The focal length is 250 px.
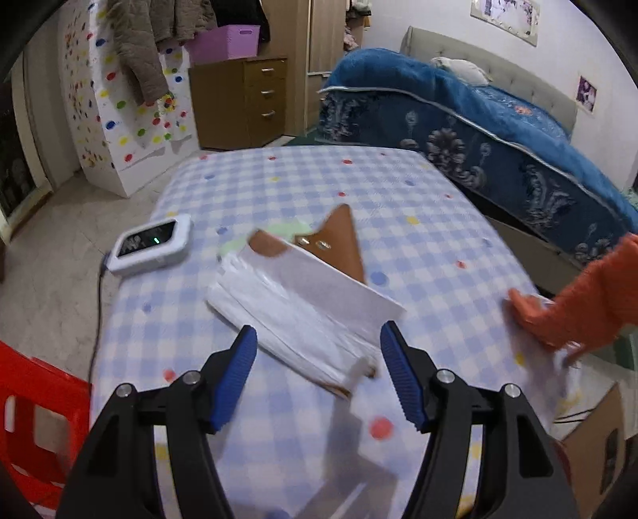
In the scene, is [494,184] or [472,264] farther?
[494,184]

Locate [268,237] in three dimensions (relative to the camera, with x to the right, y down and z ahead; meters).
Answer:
(-0.036, -0.023, 0.173)

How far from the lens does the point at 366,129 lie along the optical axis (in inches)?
20.35

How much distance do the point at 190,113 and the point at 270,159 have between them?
4.451 ft

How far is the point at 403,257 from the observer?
220mm

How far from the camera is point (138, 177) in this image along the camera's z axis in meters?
1.039

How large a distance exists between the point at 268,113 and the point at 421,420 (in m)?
1.569

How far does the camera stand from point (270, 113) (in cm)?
124.4

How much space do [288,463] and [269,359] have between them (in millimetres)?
69

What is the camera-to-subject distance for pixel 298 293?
0.524 feet

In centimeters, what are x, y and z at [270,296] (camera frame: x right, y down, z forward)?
(-3.2, 1.8, 16.1)

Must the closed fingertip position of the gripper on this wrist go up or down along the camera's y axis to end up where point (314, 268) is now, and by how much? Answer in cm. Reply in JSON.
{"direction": "up", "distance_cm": 3.6}

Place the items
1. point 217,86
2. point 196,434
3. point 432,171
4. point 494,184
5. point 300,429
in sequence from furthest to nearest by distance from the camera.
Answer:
point 217,86, point 494,184, point 432,171, point 300,429, point 196,434

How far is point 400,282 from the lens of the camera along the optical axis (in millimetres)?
200

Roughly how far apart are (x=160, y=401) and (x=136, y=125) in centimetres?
144.5

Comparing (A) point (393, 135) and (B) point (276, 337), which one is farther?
(A) point (393, 135)

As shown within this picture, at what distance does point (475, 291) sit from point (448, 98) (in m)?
0.434

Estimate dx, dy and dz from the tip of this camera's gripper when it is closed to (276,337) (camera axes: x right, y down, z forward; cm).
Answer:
(-2.7, 0.8, 2.2)

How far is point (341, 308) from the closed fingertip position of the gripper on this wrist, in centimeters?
2.8

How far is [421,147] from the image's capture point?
19.30 inches

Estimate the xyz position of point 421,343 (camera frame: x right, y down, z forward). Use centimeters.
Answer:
(7.5, 5.4, 16.3)

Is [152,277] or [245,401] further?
[152,277]

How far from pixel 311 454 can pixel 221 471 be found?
5.6cm

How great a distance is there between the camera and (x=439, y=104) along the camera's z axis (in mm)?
389

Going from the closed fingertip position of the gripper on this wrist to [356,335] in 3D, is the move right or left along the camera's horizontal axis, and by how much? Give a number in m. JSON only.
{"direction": "right", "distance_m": 0.023}

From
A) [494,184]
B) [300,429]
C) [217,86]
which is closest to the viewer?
[300,429]

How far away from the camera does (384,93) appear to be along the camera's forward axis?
42.8cm
